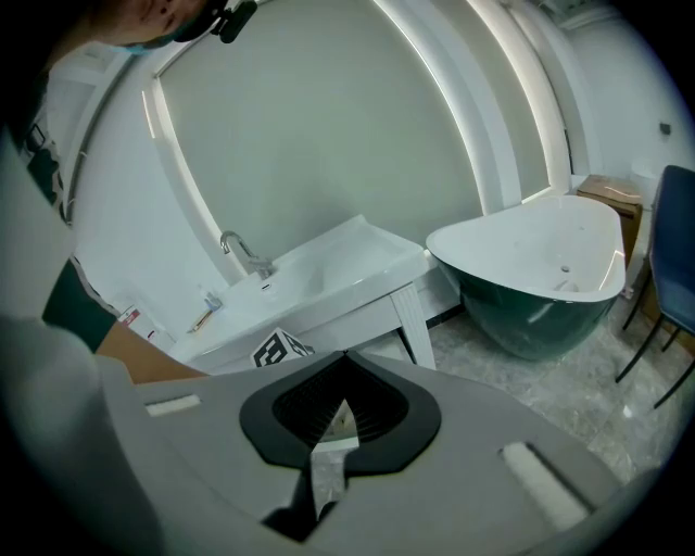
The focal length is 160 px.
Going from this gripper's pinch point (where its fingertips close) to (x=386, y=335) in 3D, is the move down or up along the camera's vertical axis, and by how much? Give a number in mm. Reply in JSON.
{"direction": "down", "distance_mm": 136}

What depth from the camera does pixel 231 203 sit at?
2.460 ft

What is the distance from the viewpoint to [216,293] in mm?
737

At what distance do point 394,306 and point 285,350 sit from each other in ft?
0.690

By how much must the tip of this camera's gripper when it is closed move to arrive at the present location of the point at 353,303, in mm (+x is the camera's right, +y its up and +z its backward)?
(16, -1, -184)

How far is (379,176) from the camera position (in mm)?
772

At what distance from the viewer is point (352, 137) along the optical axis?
2.241 ft

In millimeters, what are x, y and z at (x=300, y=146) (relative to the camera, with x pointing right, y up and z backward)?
(-239, 631, -679)

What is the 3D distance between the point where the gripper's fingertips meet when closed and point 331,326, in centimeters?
21.7

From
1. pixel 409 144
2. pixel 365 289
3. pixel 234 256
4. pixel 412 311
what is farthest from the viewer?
pixel 234 256

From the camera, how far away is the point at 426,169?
770 mm

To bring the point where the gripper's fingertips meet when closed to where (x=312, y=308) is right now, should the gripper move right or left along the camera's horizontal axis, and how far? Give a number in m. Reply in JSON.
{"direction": "left", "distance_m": 0.058}

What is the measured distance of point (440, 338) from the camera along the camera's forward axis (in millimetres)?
842

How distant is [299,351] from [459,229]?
0.803m

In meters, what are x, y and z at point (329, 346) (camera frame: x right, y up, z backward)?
(-0.041, -0.161, -0.338)

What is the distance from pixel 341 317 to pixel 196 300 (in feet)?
2.879

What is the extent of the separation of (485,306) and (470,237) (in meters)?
0.432

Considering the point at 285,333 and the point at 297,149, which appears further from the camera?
the point at 297,149

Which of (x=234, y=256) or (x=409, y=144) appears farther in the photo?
(x=234, y=256)

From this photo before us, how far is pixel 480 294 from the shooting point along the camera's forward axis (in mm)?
349

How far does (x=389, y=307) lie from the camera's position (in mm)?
312

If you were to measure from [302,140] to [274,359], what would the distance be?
3.006 feet

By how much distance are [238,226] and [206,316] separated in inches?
20.42

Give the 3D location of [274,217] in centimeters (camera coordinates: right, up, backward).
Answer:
(-39.6, 29.6, -80.7)

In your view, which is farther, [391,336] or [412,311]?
[391,336]

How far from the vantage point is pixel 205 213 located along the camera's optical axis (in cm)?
73.3

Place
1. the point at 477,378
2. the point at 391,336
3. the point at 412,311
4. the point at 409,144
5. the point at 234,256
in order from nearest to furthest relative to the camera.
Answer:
the point at 412,311, the point at 391,336, the point at 477,378, the point at 409,144, the point at 234,256
